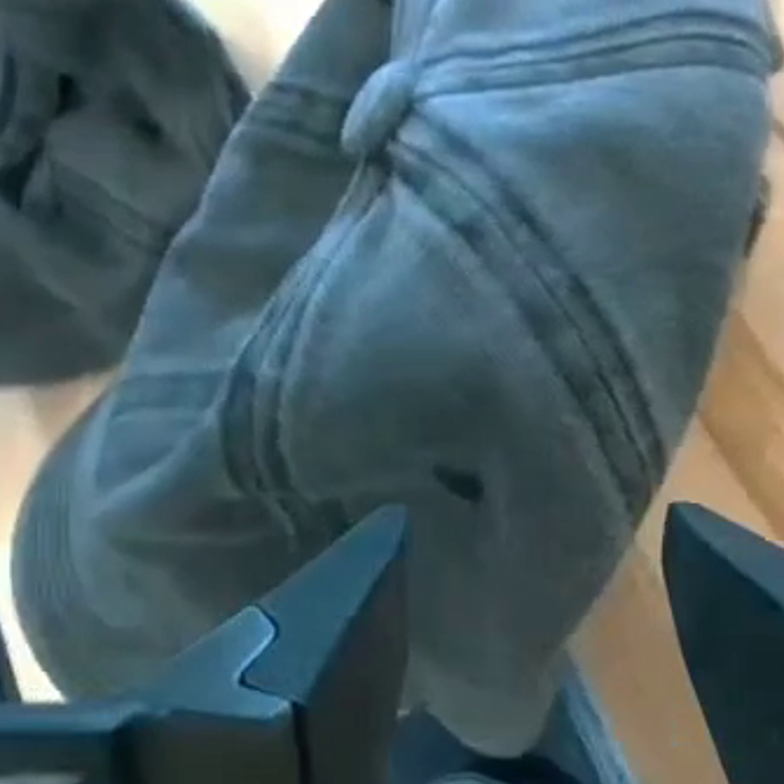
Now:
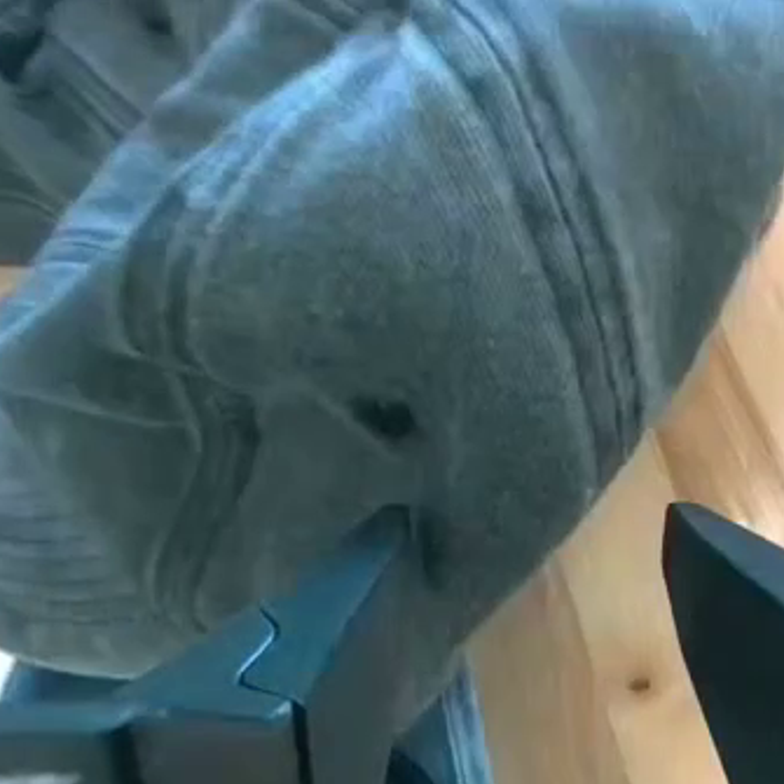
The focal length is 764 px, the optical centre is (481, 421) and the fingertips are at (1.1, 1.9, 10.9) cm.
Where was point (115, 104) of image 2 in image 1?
[128, 216]
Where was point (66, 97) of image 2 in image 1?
[77, 213]
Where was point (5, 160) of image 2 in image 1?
[41, 290]
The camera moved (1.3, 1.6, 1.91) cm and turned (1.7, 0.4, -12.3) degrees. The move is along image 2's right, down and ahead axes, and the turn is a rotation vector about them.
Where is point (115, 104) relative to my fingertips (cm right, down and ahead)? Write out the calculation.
Same point in image 1: (128, 216)
Lens distortion: small
With the camera's turn undone = (128, 216) rotated by (-1.7, -0.4, 12.3) degrees = (174, 169)
Disparity in y = 169 - 104 = 65 px
Pixels from centre = 169 - 421 = -252 px
Depth = (focal length * move down - pixels from centre * move ahead) / disparity = (764 * 1.6 - (-252) * 1.91) / 65 = (1222.4 - (-481.32)) / 65 = 1703.72 / 65 = 26.2 cm
Right of the camera ~ -12.7 cm
Down from the camera ~ -11.0 cm
From the fingertips = (right, down, depth) - fingertips = (-12.7, -11.0, 26.2) - (1.1, 1.9, 10.9) = (-13.8, -12.9, 15.3) cm
Would closing now pinch that exact spot? no
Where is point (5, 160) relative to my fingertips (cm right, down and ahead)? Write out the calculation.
Same point in image 1: (41, 290)
Lens distortion: small
With the camera's turn undone = (41, 290) rotated by (-1.7, -0.4, 12.3) degrees = (72, 222)
Disparity in x = 72 - 5 = 67 px
Pixels from centre = 72 - 481 = -409 px
Depth = (focal length * move right - pixels from centre * move ahead) / disparity = (764 * 1.3 - (-409) * 1.91) / 67 = (993.2 - (-781.19)) / 67 = 1774.39 / 67 = 26.5 cm
Right of the camera ~ -16.8 cm
Down from the camera ~ -9.2 cm
From the fingertips = (right, down, depth) - fingertips = (-16.8, -9.2, 26.5) - (1.1, 1.9, 10.9) = (-17.9, -11.1, 15.6) cm
Would closing now pinch that exact spot? no
